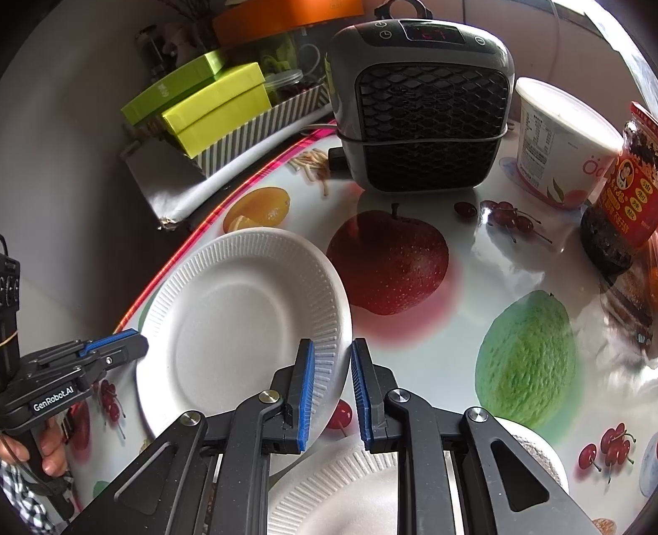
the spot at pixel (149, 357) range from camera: 15 cm
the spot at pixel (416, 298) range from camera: 15 cm
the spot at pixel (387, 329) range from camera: 14 cm
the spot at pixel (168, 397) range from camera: 14 cm
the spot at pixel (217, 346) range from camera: 16 cm
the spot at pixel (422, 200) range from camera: 19 cm
